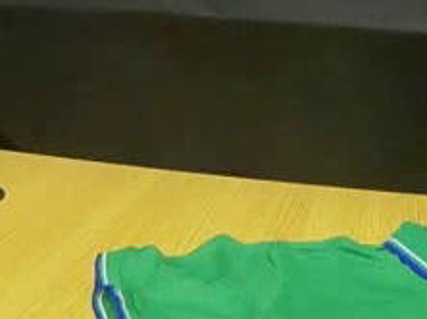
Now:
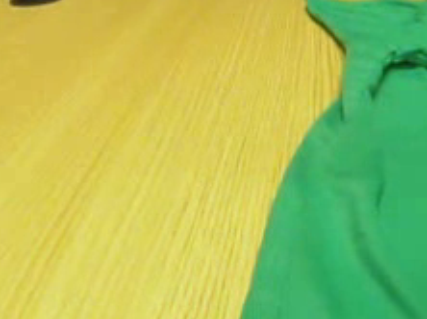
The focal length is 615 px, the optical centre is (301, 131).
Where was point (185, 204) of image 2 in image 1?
out of view
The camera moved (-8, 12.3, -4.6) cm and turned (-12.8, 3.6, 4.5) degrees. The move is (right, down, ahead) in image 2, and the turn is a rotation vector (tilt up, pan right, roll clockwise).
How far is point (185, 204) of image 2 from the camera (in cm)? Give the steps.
In image 1: out of view, so can't triangulate
Depth ≈ 26.1 cm
